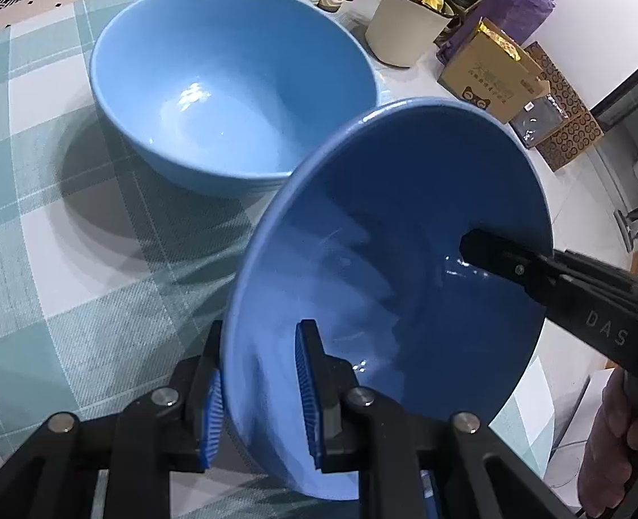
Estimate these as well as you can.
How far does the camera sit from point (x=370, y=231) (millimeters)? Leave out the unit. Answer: 169
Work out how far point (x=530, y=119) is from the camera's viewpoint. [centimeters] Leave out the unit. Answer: 117.2
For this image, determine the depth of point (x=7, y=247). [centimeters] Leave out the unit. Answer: 15.8
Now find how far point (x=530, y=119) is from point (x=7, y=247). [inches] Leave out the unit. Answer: 62.9
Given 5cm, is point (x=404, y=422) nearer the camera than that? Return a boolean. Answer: False
